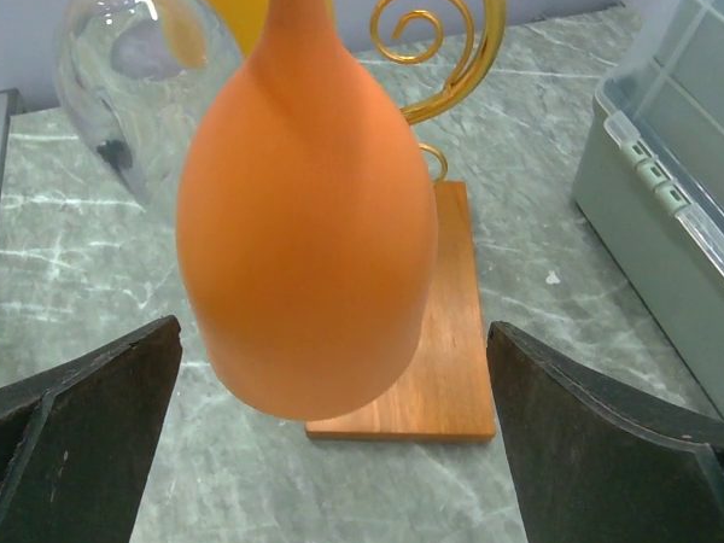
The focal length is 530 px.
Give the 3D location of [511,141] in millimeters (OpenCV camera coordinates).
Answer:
(142, -123, 500)

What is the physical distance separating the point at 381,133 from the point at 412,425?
245mm

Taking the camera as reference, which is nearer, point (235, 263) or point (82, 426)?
point (82, 426)

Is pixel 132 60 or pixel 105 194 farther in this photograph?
pixel 105 194

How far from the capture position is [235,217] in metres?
0.126

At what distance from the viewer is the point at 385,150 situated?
0.129 meters

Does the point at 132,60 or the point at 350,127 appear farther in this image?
the point at 132,60

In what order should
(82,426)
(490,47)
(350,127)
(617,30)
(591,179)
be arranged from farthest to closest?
(617,30), (591,179), (490,47), (350,127), (82,426)

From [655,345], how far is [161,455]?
356 mm

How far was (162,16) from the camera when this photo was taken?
170mm

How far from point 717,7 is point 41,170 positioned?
1.736ft

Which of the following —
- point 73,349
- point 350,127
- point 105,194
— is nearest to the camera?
point 350,127

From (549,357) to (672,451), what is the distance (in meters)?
0.051

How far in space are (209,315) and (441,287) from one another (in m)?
0.262

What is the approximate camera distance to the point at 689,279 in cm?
32.9

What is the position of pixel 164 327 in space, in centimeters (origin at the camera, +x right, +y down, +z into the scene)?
(-5.3, 1.5, 14.0)

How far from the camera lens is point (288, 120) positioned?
0.385 ft

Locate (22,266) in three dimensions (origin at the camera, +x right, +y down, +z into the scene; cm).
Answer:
(-27.7, -0.4, 41.8)

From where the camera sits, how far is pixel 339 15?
55.2 centimetres

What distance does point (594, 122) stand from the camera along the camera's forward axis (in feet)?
1.256

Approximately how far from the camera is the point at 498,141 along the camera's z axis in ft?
1.639

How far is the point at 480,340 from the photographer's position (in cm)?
36.6

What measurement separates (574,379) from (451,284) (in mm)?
291
